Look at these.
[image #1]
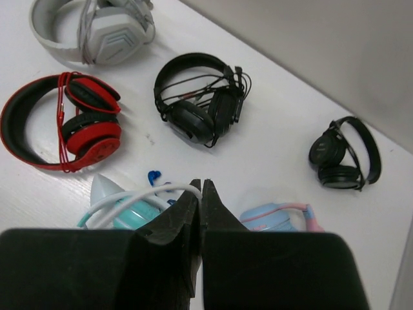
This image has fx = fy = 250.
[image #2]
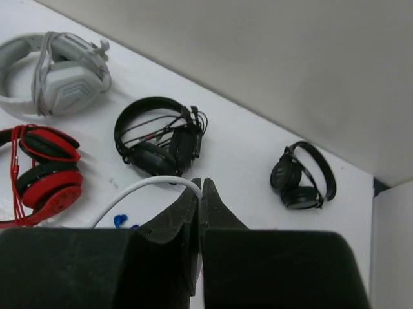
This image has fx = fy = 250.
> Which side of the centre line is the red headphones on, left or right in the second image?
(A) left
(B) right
(A) left
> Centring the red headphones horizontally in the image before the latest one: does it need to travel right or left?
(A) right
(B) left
(A) right
